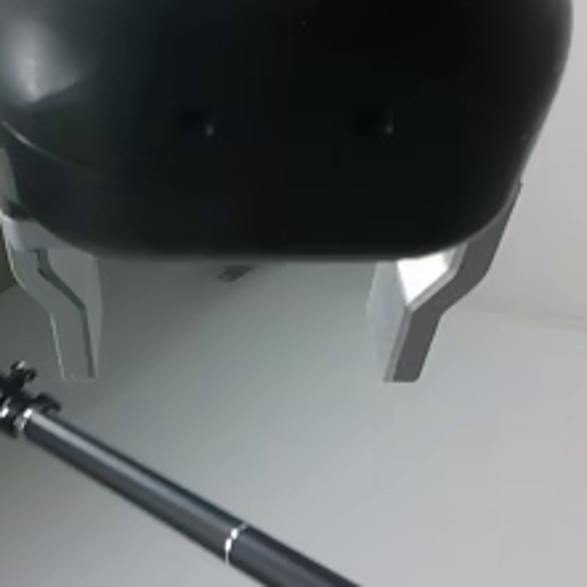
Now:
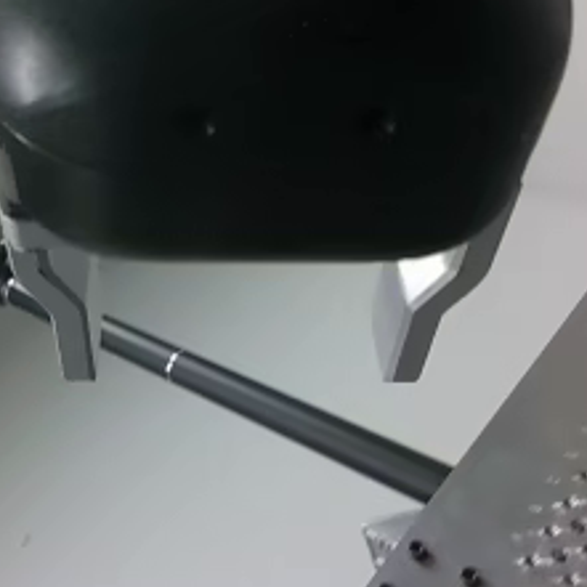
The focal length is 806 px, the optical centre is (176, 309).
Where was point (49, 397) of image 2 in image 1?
[47, 522]
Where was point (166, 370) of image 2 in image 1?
[224, 549]
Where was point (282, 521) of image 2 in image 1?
out of view
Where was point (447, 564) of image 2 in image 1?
out of view
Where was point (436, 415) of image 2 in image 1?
[491, 574]
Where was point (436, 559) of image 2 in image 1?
out of view
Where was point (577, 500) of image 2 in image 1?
out of view
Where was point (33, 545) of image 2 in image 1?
out of view
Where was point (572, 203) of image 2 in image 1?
out of view
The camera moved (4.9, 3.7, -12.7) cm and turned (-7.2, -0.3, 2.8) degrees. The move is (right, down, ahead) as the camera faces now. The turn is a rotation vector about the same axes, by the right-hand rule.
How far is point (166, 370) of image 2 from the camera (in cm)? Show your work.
In image 1: (224, 549)
Lens distortion: small
Corrected for the turn = (224, 549) rotated by (7.2, 0.3, -2.8) degrees = (236, 440)
Disparity in x = 236 - 166 = 70 px
Pixels from centre = 236 - 176 = 60 px
Depth = (focal length * move right - pixels from centre * move ahead) / disparity = (806 * 4.9 - 60 * (-12.7)) / 70 = (3949.4 - (-762)) / 70 = 4711.4 / 70 = 67.3 cm
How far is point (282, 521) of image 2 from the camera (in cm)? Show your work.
In image 1: out of view, so can't triangulate
Depth ≈ 131.0 cm
